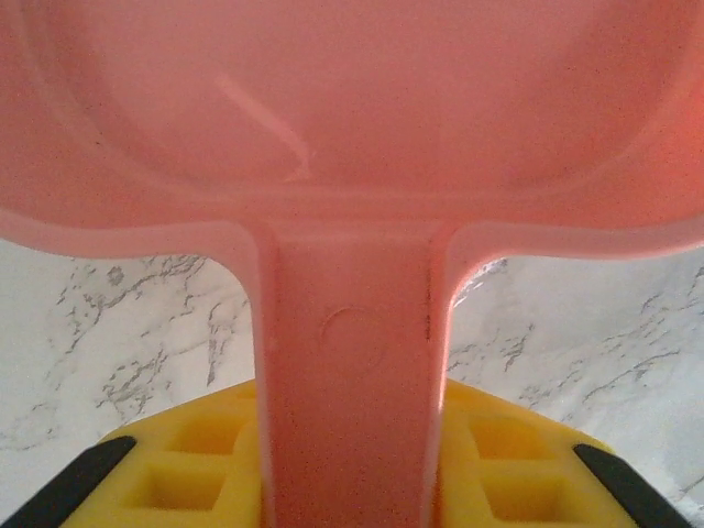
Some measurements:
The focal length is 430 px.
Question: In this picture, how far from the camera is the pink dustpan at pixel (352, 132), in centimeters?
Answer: 8.7 centimeters

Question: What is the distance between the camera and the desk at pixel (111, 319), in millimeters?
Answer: 119 millimeters

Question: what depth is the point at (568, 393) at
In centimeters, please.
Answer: 13.3 centimeters

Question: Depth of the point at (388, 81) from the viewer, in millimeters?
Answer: 85 millimeters

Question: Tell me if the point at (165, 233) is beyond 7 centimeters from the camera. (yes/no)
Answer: no

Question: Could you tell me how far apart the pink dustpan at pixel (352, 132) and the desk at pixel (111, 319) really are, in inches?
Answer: 3.4 inches

